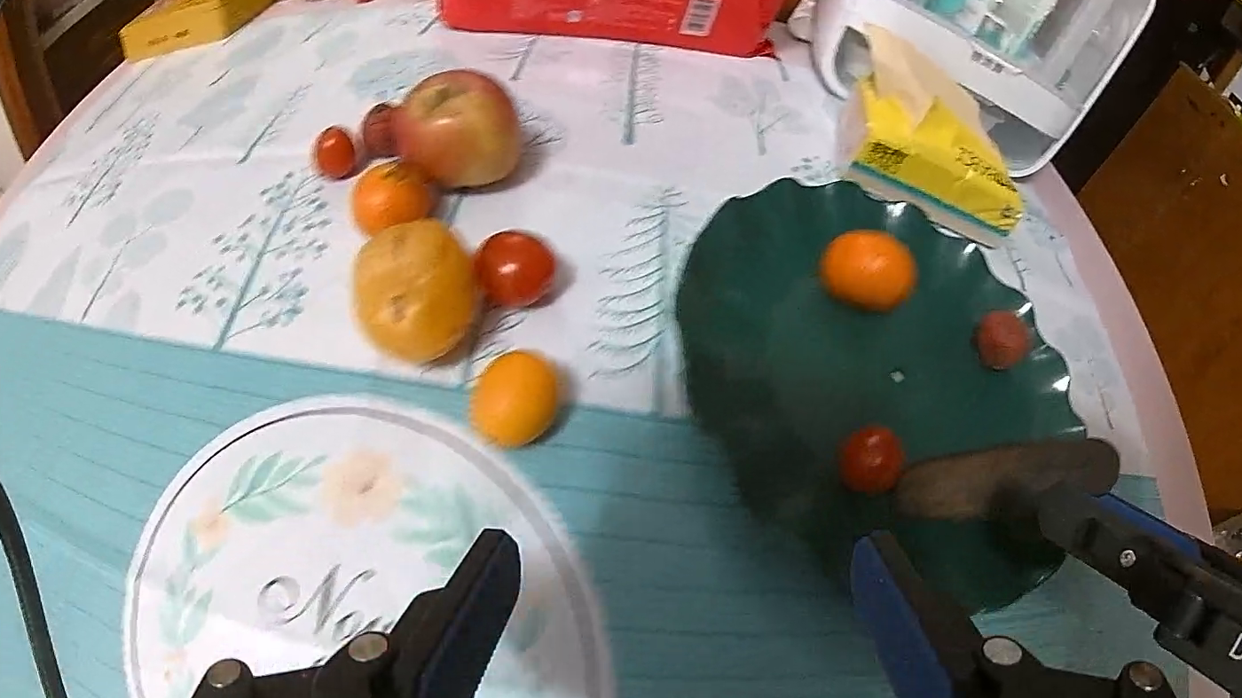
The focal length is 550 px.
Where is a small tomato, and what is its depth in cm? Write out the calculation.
Pixel: (871, 458)
Endpoints: (871, 427), (871, 495)
Span in the image = 495 - 427 = 68 px
Actual span ≈ 2.7 cm
Distance from the camera = focal length · actual span / span in the image = 550 · 2.7 / 68 = 21.8 cm
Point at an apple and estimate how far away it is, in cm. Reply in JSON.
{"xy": [457, 128], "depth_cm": 21.6}
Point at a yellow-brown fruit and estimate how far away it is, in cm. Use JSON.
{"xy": [414, 303], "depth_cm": 17.8}
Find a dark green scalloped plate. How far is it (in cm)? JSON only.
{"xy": [754, 348], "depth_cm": 24.2}
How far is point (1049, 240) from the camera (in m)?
0.400
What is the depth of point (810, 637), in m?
0.192
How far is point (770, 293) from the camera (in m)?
0.263
